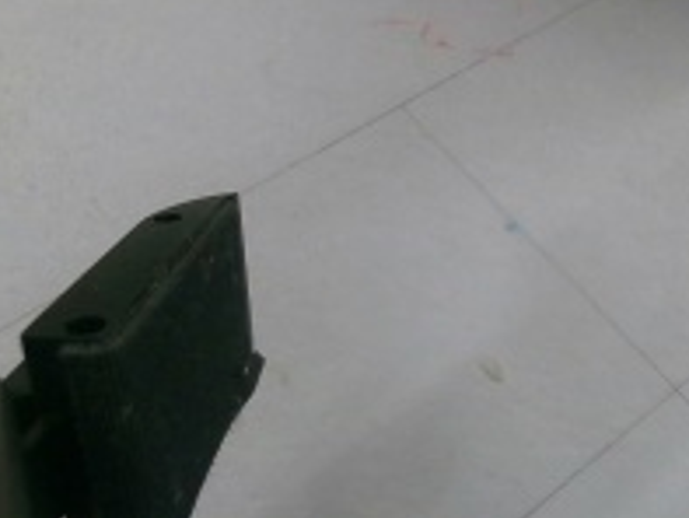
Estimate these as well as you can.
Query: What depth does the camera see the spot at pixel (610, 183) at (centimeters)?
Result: Around 17.3 centimeters.
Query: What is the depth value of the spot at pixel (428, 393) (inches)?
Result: Estimated at 5.9 inches.
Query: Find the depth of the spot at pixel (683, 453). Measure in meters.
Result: Approximately 0.138 meters.
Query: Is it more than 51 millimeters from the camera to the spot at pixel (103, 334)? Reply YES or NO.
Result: YES.
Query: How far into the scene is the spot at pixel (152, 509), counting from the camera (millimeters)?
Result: The spot at pixel (152, 509) sits about 82 millimeters away.
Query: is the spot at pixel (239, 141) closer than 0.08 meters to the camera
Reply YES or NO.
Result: NO.
